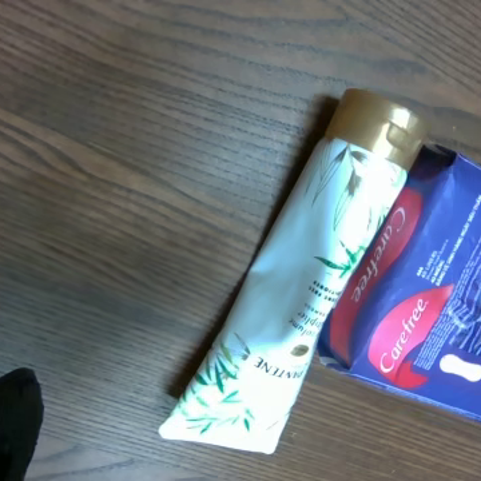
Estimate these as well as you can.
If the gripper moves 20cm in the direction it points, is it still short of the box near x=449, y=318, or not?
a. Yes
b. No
b.
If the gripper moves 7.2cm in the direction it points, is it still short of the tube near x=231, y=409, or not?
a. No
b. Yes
b.
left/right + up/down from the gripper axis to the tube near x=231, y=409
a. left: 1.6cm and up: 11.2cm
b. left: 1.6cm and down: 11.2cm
b.
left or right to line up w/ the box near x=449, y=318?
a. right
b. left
a.
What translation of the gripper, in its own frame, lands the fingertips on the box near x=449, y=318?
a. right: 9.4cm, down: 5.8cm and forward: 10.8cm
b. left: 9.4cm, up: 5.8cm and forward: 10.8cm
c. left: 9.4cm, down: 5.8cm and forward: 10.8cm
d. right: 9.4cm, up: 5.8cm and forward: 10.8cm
a.
